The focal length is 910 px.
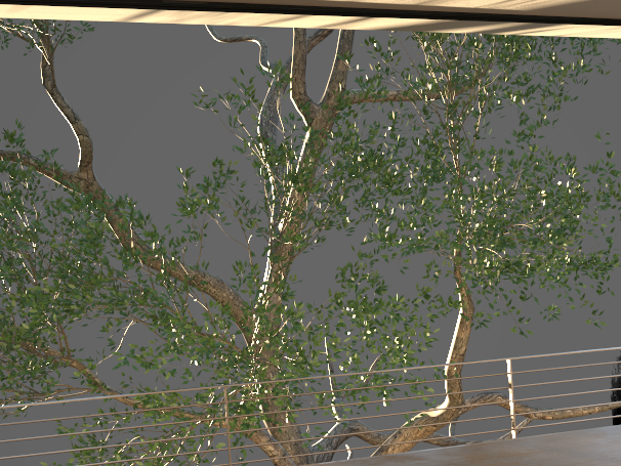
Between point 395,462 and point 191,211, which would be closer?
point 395,462

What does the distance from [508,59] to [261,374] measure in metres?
3.80

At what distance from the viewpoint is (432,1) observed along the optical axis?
13.0ft

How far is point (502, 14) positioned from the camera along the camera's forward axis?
14.0 ft

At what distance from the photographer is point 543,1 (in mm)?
3923

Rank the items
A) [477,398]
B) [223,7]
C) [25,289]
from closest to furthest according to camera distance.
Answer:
[223,7] < [25,289] < [477,398]

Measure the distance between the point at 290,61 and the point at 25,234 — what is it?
22.9 ft

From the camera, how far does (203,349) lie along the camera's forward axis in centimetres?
708

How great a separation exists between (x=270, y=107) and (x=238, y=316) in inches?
156

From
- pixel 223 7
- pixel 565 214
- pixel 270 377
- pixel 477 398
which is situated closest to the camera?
pixel 223 7

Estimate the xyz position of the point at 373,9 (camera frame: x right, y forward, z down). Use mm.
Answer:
(291, 4146, -1008)

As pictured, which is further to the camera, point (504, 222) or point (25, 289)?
point (25, 289)

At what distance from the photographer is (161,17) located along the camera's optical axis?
4.56m

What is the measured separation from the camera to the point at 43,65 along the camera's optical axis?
11.3 m

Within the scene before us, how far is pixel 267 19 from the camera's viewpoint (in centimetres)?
458

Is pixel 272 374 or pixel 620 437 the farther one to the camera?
pixel 272 374

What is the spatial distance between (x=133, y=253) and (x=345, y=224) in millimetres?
2150

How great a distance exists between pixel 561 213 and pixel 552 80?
1.94 m

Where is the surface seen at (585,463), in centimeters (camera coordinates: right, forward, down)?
(30, 96, 25)

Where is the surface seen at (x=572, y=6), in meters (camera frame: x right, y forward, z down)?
(1.19, 4.04, -1.03)

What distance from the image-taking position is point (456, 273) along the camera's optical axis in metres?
9.89

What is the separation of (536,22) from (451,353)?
661 centimetres

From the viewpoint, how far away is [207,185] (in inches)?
346
